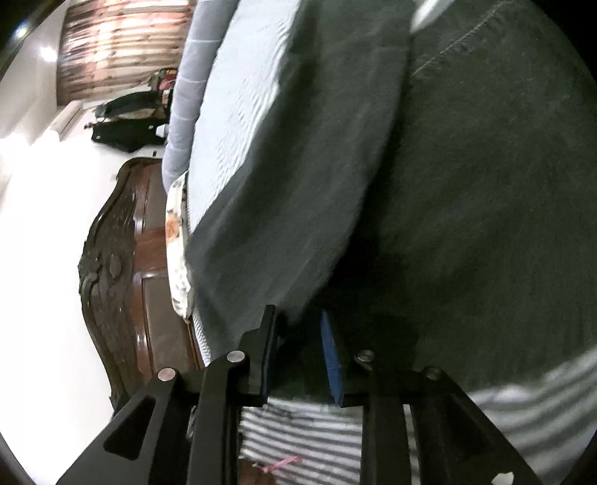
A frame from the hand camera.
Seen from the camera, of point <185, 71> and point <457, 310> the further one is point <185, 71>.
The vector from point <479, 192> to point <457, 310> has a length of 53 mm.
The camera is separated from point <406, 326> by 101 mm.
